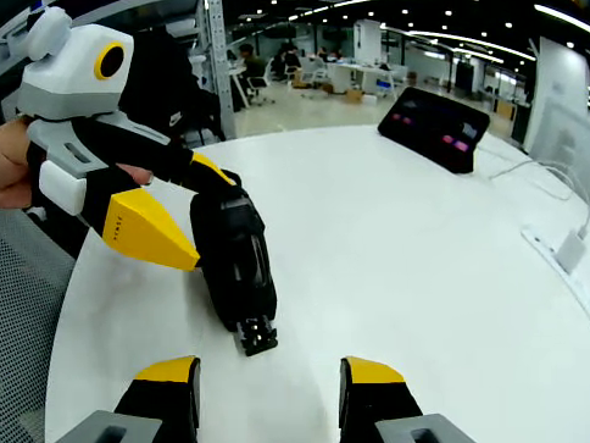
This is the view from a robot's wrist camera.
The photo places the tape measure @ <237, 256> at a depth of 15.1 centimetres.
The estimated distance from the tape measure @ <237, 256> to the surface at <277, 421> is 10.8 centimetres.
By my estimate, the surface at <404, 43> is 399.5 centimetres from the camera.
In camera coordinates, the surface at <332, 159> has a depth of 41.0 centimetres.
